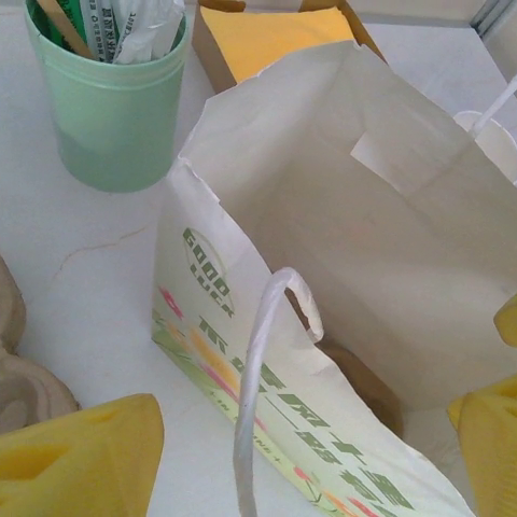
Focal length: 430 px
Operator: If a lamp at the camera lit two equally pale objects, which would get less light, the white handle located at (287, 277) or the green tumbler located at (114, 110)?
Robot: the green tumbler
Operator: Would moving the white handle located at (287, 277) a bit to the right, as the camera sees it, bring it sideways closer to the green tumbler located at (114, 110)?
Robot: no
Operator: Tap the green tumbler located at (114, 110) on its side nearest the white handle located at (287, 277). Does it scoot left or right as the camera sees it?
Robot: left
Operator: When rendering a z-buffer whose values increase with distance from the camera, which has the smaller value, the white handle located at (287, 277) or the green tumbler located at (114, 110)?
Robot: the white handle
